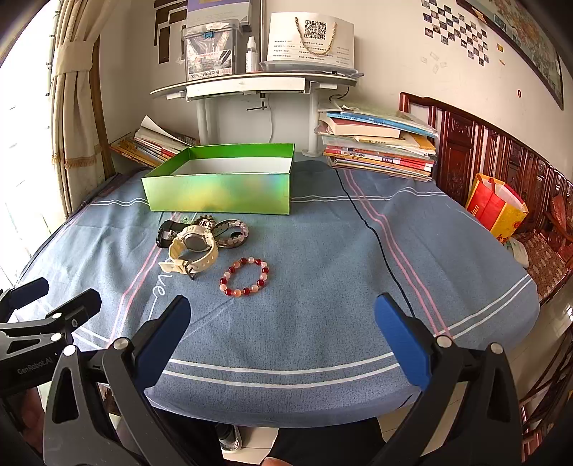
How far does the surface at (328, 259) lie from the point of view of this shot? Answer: 27.8 centimetres
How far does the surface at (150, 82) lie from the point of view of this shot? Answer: 53.3 centimetres
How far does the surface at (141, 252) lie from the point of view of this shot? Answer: 28.7 centimetres
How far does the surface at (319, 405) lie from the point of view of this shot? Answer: 13.6 centimetres
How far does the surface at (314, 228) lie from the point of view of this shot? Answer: 33.5 centimetres
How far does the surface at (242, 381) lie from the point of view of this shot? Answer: 15.4 centimetres
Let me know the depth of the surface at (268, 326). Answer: 20.1 centimetres
